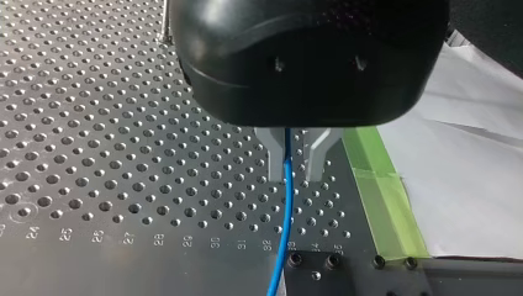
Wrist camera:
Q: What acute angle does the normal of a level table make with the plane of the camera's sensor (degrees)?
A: 43
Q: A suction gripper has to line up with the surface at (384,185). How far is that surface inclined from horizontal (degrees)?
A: 0
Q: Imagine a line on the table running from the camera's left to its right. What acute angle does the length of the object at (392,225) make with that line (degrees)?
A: 86
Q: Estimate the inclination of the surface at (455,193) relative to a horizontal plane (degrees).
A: 1
